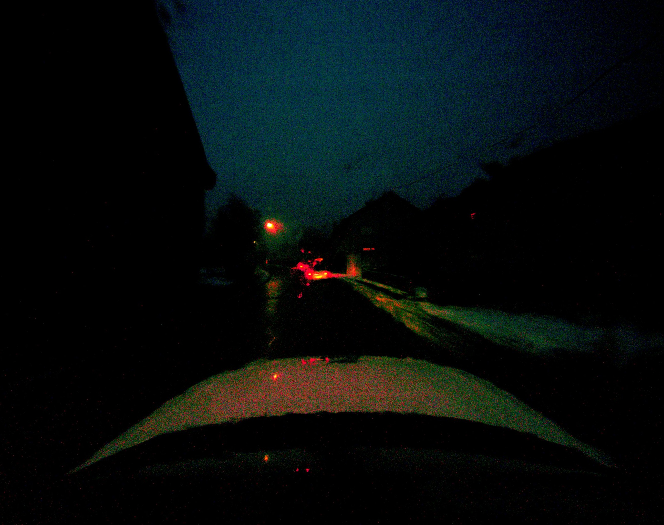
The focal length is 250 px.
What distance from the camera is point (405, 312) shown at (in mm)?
7019

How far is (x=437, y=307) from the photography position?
7.61m

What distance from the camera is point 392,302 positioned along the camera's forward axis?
8.57 meters

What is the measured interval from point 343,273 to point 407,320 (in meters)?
22.4

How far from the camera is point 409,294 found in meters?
10.6

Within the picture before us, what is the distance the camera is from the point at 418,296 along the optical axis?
1040 centimetres

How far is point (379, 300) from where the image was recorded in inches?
371

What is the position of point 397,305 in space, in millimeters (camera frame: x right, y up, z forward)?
(2014, -1449, 8214)

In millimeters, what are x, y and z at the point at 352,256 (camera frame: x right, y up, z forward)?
(1660, 507, 26247)

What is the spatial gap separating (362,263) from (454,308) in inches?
616

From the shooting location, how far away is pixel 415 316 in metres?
6.47

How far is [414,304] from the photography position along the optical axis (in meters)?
8.40

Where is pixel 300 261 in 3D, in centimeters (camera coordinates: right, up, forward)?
(-468, -11, 3221)

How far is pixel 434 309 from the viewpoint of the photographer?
24.1ft
